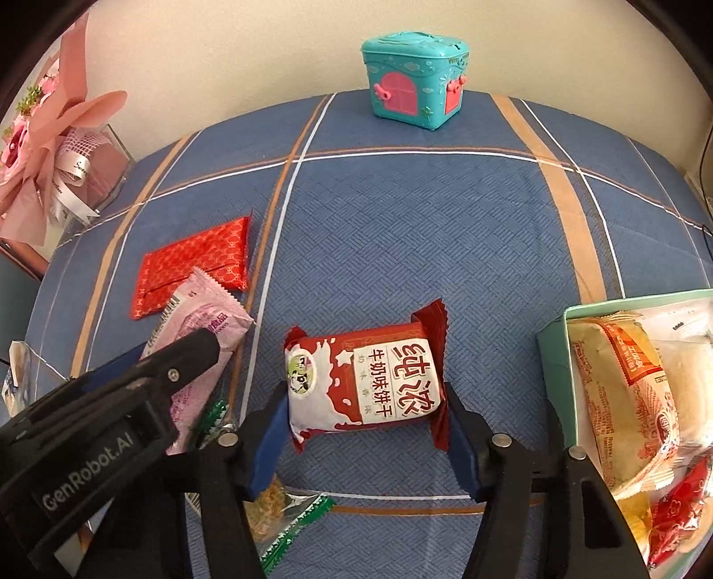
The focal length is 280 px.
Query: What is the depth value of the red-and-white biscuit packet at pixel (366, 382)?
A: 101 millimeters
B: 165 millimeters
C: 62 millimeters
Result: A
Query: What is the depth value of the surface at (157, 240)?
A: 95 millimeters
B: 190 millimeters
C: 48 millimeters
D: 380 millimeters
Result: B
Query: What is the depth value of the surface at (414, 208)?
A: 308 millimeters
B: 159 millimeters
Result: B
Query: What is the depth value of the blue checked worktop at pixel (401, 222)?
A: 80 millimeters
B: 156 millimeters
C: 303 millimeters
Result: B
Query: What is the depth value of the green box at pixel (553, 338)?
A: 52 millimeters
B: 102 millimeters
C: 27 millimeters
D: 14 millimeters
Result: B
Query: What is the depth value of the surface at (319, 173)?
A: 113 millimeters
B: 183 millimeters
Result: B
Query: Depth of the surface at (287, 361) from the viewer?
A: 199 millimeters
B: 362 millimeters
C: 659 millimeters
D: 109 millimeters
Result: D
